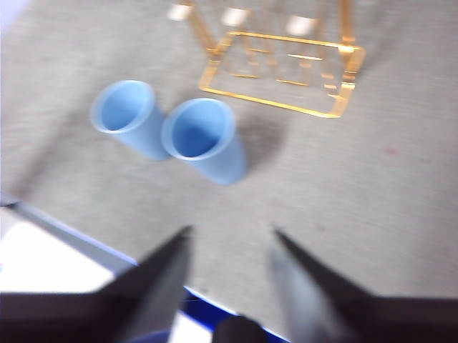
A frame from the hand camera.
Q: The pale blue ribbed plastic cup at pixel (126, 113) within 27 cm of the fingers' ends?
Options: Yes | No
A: No
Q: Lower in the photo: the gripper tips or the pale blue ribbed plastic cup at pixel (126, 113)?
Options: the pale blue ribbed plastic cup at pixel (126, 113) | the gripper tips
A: the gripper tips
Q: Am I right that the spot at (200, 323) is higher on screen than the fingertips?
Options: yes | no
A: no
